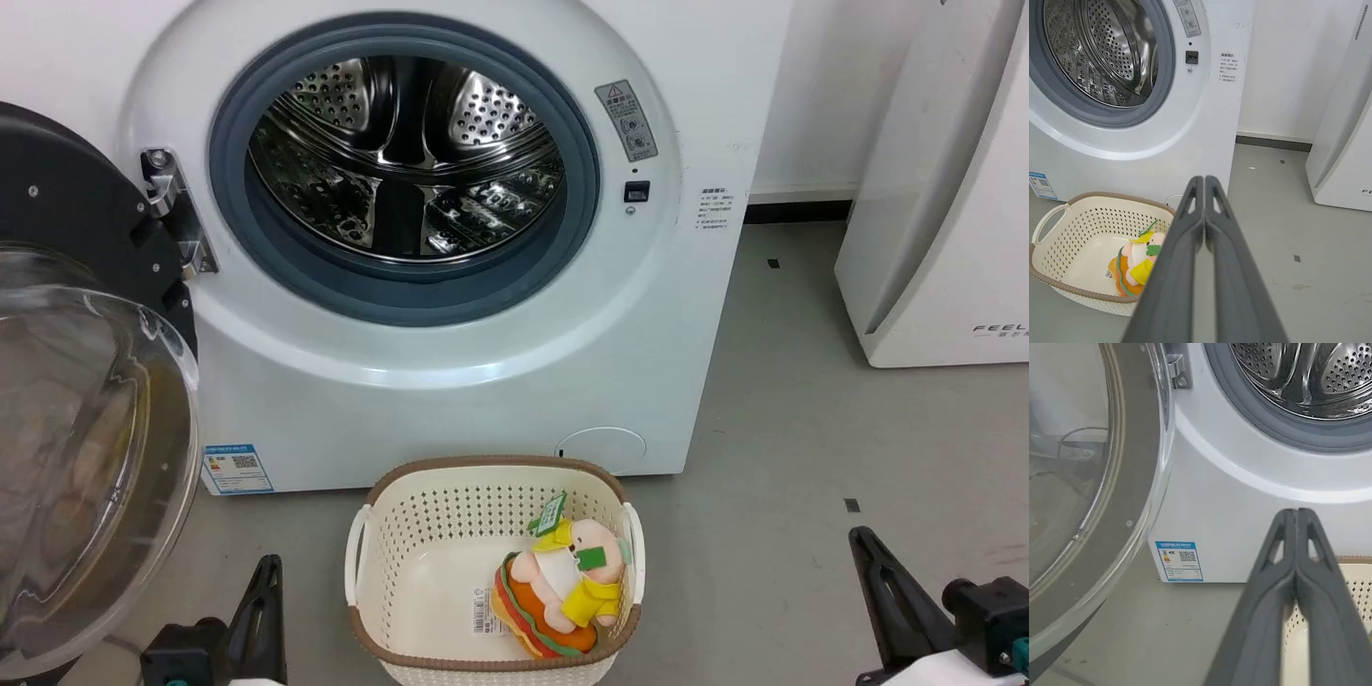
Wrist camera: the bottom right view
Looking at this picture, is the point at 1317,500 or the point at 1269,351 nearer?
the point at 1317,500

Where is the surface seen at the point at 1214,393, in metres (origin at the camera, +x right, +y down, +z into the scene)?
(0.016, -0.158, 0.451)

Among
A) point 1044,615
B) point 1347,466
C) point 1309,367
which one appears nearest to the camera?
point 1044,615

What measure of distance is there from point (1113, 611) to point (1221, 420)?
1.443ft

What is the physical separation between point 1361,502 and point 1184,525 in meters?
0.292

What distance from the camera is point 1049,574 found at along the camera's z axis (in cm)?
34.3

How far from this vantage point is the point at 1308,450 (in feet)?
1.539

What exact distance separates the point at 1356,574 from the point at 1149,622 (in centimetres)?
38.9

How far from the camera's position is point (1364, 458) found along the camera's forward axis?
1.485 feet

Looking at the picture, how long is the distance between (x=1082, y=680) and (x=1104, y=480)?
0.409 m

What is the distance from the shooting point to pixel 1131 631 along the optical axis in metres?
0.677

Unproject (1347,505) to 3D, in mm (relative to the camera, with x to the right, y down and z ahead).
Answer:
(221, -12, 490)

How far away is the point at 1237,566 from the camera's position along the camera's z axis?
0.635 meters

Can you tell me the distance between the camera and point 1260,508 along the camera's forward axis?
1.753ft

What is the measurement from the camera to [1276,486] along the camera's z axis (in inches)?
20.21

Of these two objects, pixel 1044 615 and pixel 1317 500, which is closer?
pixel 1044 615

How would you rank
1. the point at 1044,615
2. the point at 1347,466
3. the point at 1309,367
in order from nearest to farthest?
the point at 1044,615, the point at 1347,466, the point at 1309,367

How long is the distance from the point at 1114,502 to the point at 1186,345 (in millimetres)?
210

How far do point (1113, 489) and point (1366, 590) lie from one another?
1.380ft

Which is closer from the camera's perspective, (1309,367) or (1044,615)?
(1044,615)

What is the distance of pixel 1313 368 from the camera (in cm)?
73.4

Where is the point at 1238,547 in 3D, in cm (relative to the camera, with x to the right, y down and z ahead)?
(6.4, 5.9, 60.3)

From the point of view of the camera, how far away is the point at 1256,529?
1.850 ft
